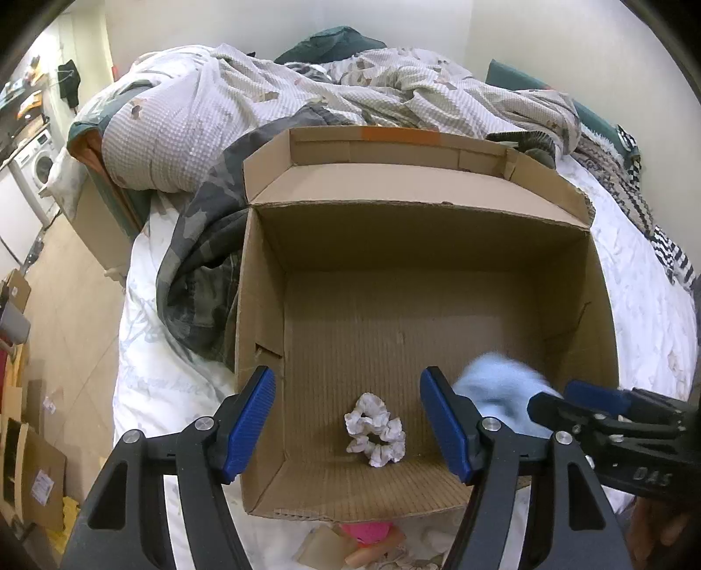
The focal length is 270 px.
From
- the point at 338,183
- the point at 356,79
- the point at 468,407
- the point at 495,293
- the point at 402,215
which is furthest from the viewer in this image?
the point at 356,79

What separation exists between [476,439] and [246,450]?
75 mm

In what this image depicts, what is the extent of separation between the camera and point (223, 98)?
341 millimetres

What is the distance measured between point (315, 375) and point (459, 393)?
0.390 feet

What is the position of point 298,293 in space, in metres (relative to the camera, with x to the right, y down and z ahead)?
(-0.045, -0.004, 0.244)

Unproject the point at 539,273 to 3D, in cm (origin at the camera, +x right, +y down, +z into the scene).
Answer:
(21.1, -2.8, 24.3)

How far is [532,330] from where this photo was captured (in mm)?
238

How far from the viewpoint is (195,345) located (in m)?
0.218

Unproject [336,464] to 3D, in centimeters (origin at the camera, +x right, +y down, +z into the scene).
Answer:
(-0.9, 13.6, 19.1)

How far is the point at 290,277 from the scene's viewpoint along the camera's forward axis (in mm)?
248

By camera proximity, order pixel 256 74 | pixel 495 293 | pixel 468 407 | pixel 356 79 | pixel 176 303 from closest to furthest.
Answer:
pixel 468 407
pixel 176 303
pixel 495 293
pixel 256 74
pixel 356 79

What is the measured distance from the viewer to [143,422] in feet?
0.629

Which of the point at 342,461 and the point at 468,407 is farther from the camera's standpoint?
the point at 342,461

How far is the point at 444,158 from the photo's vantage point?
0.956 feet

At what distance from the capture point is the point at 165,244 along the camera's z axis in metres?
0.315

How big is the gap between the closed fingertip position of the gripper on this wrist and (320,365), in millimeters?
99

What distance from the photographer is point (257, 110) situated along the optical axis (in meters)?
0.329

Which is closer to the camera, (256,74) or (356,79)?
(256,74)

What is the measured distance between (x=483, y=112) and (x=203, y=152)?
46.8 centimetres

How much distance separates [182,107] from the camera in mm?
278

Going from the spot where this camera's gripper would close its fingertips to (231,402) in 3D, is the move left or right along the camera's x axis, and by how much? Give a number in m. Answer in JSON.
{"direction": "left", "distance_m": 0.042}

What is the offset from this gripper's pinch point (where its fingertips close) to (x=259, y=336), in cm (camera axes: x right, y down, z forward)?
(-5.5, -1.0, 3.2)

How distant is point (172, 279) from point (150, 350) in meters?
0.100

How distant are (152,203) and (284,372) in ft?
1.300

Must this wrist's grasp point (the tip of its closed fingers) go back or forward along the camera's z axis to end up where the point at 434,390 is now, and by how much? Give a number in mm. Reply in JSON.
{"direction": "back", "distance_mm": 34}

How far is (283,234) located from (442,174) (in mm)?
177

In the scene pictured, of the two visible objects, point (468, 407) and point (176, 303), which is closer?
point (468, 407)
